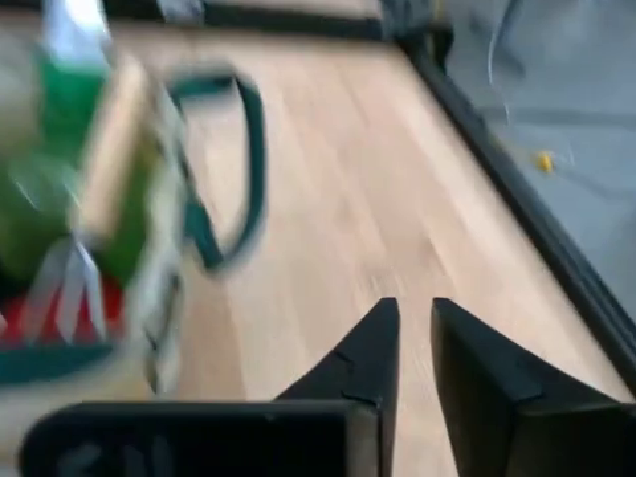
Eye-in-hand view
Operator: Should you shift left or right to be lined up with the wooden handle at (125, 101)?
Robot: For the wooden handle at (125, 101), it's left.
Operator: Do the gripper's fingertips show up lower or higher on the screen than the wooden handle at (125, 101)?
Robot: The gripper's fingertips are lower in the image.
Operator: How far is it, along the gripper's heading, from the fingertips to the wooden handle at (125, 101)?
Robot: 5.0 inches in the pointing direction.
